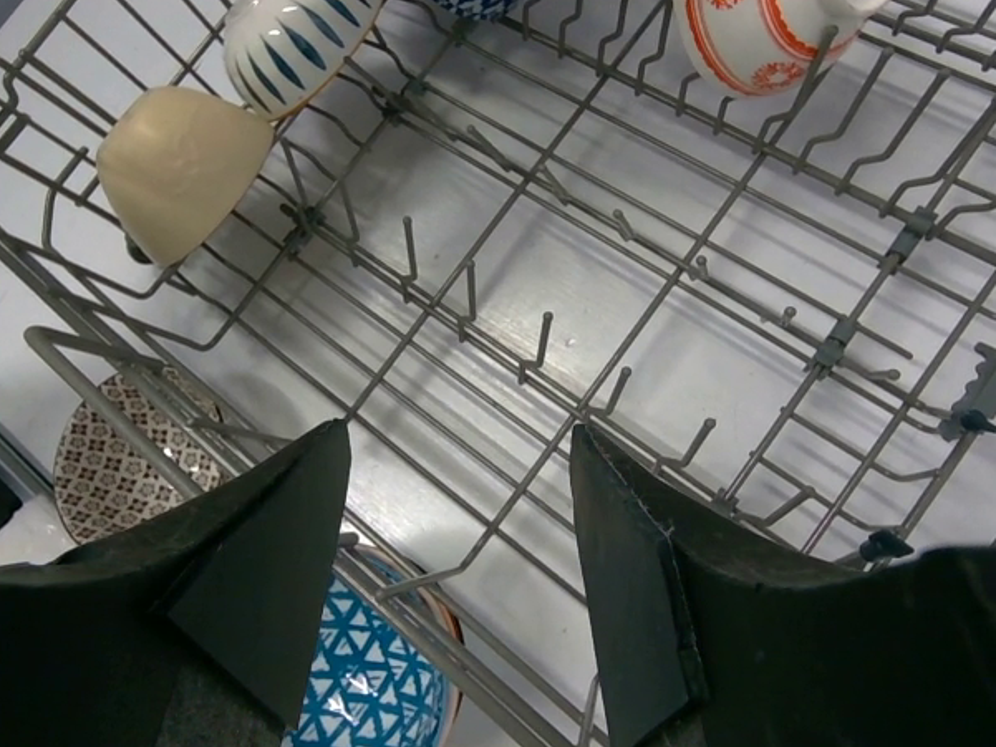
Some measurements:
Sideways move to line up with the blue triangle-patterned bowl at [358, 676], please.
Left: 5.7 cm
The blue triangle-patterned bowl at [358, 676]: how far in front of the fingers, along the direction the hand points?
Approx. 0.6 cm
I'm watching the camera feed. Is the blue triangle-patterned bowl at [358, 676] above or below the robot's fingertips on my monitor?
Below
